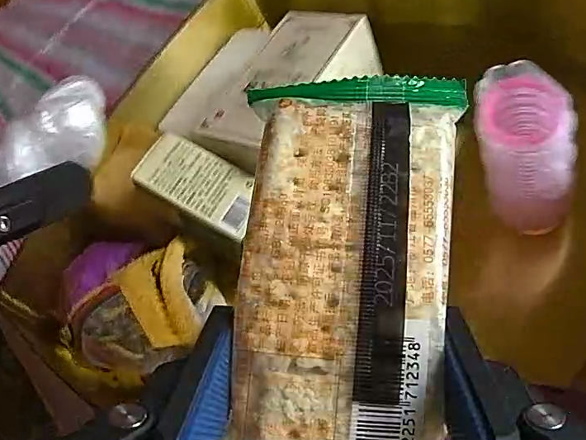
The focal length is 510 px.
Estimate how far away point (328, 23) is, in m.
0.262
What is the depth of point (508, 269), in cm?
21.2
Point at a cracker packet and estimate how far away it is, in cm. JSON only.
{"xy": [347, 238], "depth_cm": 11.4}
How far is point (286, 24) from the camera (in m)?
0.275
